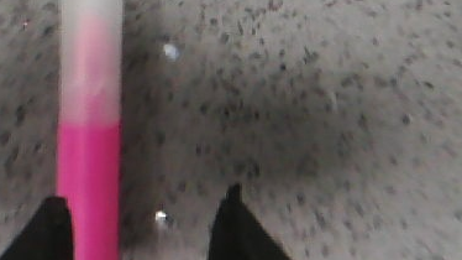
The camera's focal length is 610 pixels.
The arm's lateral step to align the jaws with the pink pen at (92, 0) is 1.2 cm to the left.
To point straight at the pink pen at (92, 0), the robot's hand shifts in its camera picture up.
